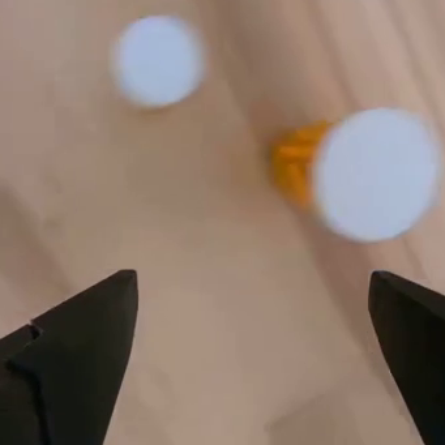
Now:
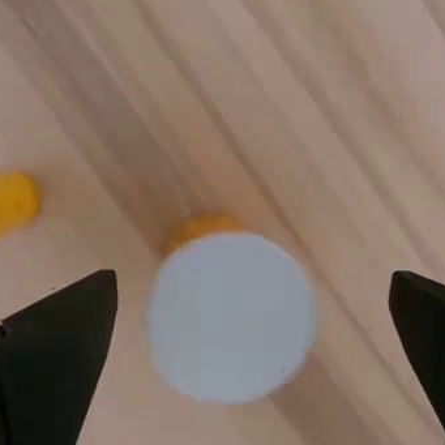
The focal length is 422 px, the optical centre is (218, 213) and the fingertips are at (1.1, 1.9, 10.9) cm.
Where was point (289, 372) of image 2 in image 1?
[409, 220]
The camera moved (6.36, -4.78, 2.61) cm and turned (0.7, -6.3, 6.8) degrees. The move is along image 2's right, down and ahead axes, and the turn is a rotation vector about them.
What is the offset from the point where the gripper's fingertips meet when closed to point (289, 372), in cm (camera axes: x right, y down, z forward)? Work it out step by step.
Match in image 1: (409, 220)
Lens distortion: small
Without the rotation = (409, 220) rotated by (-0.7, 6.3, -6.8) degrees = (468, 199)
Parallax in x = 468 − 289 = 179 px
Pixels from centre = 468 − 218 = 250 px
Depth = (focal length × move right − pixels from centre × move ahead) ÷ parallax = (422 × 6.36 − 250 × 2.61) ÷ 179 = (2683.92 − 652.5) ÷ 179 = 2031.42 ÷ 179 = 11.3 cm
Right of the camera = (x − centre x) × depth ÷ focal length = (289 − 218) × 11.3 ÷ 422 = 1.9 cm
Down from the camera = (y − centre y) × depth ÷ focal length = (372 − 213) × 11.3 ÷ 422 = 4.3 cm
From the fingertips = (right, down, depth) − fingertips = (1.9, 4.3, 11.3) − (1.1, 1.9, 10.9) = (0.8, 2.4, 0.4) cm
Is that point where the fingertips would close? no
